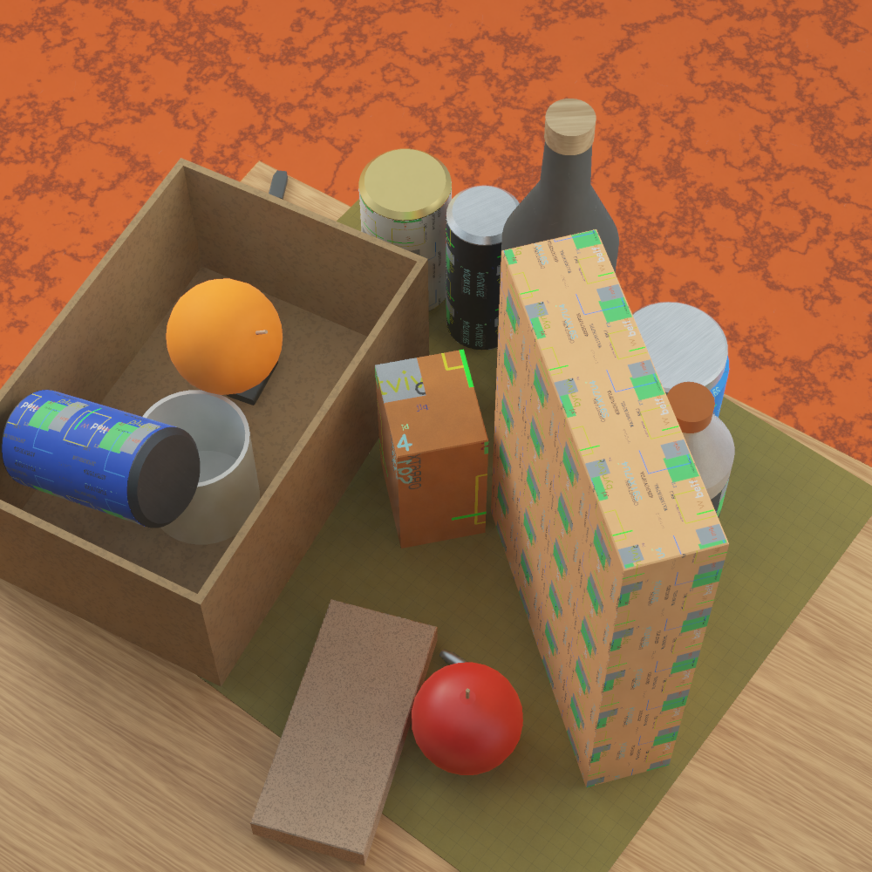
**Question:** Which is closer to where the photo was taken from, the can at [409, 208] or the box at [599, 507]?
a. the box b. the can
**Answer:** a. the box

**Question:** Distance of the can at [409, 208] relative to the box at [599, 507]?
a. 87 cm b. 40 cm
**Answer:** b. 40 cm

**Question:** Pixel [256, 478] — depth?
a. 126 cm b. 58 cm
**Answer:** a. 126 cm

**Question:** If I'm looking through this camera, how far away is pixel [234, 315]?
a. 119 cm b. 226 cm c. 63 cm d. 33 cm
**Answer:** a. 119 cm

